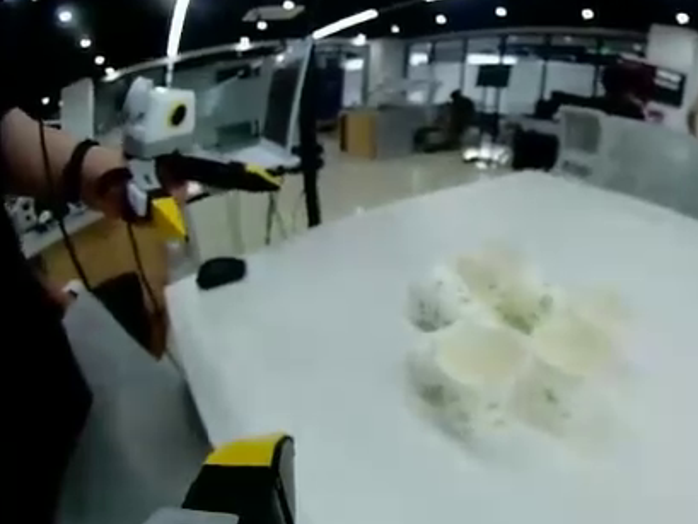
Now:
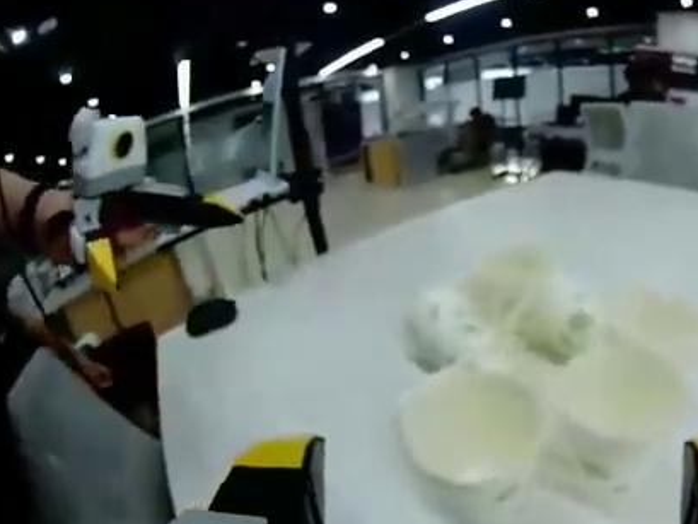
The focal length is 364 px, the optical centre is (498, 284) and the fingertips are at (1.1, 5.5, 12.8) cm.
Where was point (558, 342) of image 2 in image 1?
[527, 316]
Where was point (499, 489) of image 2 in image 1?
[488, 400]
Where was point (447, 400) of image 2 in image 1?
[457, 343]
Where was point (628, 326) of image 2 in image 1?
[584, 311]
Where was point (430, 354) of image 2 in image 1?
[432, 317]
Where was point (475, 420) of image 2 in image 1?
[481, 356]
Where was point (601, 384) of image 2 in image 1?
[560, 341]
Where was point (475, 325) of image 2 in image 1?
[467, 297]
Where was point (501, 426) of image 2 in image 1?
[497, 360]
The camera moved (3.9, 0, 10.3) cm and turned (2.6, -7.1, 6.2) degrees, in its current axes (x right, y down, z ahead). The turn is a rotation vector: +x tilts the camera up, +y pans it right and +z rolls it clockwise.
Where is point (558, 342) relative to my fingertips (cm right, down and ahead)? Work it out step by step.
Same point in image 1: (527, 316)
Lens distortion: too large to triangulate
Depth ≈ 31.3 cm
Right of the camera ≈ 5.3 cm
Down from the camera ≈ 5.1 cm
Offset = (right, down, depth) − fingertips = (5.3, 5.1, 31.3) − (1.1, 5.5, 12.8) = (4.2, -0.4, 18.5) cm
Between the fingers? no
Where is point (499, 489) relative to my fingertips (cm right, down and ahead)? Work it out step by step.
Same point in image 1: (488, 400)
Lens distortion: too large to triangulate
Depth ≈ 14.9 cm
Right of the camera ≈ 0.0 cm
Down from the camera ≈ 9.5 cm
Offset = (right, down, depth) − fingertips = (0.0, 9.5, 14.9) − (1.1, 5.5, 12.8) = (-1.1, 4.0, 2.1) cm
Between the fingers? no
